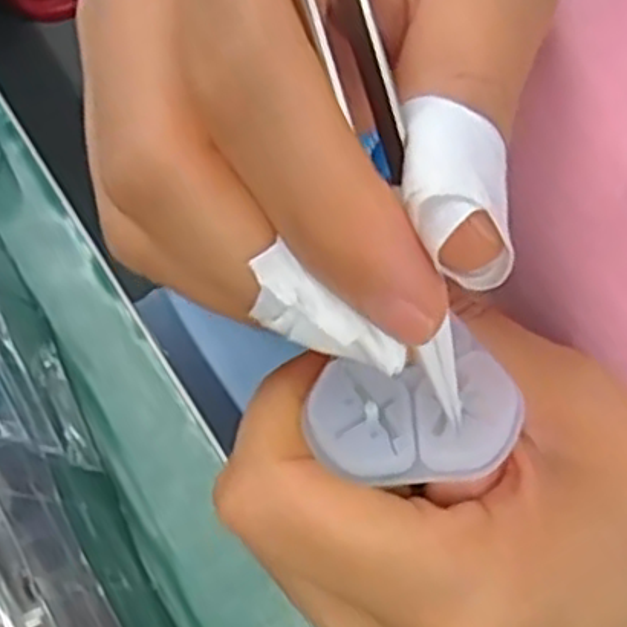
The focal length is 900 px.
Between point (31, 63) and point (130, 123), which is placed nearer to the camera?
point (130, 123)

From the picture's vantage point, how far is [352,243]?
0.406ft

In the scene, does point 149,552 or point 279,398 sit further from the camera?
point 149,552

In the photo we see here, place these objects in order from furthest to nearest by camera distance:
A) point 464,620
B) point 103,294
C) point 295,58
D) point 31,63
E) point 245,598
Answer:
1. point 31,63
2. point 103,294
3. point 245,598
4. point 464,620
5. point 295,58

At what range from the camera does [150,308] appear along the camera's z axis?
19.29 inches

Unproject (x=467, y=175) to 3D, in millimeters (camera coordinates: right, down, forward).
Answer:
(21, -19, 124)

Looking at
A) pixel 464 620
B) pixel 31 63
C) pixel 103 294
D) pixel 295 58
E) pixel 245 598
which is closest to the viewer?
pixel 295 58

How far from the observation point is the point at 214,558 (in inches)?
10.60

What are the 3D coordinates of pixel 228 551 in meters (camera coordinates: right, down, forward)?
(-0.026, 0.072, 0.270)

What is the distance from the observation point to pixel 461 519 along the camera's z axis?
146 mm

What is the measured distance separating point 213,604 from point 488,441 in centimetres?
14.4

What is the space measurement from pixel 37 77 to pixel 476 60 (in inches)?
46.77

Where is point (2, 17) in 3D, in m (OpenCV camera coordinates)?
(-0.391, -0.372, 1.242)

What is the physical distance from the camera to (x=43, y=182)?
1.052 feet

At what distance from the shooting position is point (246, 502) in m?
0.147

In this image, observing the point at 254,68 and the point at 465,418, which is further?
the point at 465,418

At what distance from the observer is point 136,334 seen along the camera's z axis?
0.300 metres

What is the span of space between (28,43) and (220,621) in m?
1.127

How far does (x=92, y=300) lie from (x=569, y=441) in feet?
0.619

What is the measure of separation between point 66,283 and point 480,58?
20.6 cm

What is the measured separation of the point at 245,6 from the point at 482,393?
0.072 meters

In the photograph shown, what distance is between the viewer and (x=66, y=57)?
1.260m

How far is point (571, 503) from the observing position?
0.157 meters
